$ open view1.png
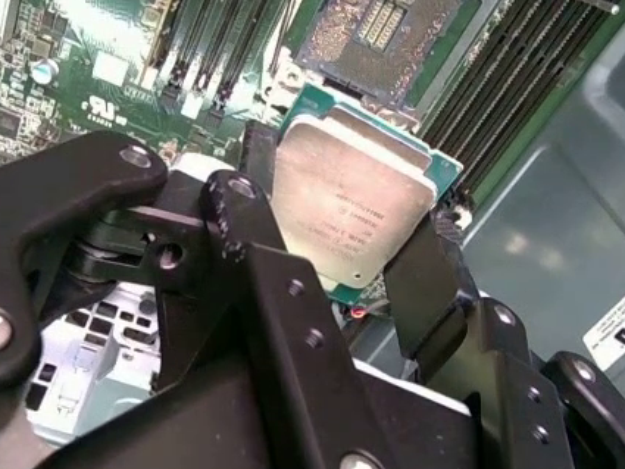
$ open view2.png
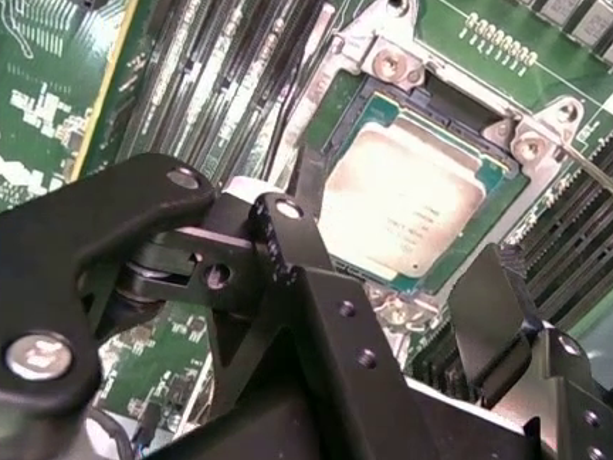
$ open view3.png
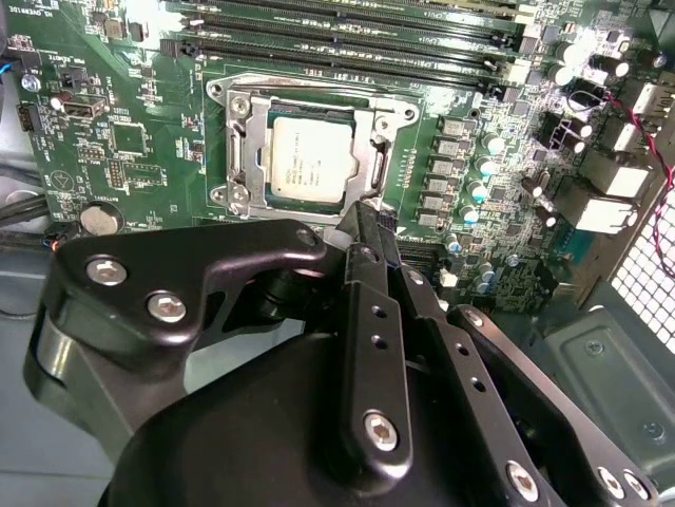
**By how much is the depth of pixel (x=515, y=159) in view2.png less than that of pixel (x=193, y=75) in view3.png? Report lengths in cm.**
3.9 cm.

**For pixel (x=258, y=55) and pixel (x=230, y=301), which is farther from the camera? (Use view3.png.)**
Pixel (x=258, y=55).

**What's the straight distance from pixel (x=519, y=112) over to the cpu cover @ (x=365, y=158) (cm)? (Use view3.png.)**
7.9 cm.

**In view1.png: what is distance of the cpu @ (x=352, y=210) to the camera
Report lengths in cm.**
14.9 cm.

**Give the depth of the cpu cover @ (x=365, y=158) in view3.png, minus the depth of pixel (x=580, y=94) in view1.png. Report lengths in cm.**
-4.5 cm.

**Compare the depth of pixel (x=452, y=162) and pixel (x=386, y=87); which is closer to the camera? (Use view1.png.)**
Pixel (x=452, y=162).

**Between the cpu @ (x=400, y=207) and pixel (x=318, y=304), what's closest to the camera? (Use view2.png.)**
Pixel (x=318, y=304).

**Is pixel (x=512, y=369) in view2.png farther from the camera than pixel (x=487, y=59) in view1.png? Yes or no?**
No.

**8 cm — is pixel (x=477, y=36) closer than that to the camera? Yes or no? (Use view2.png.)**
No.

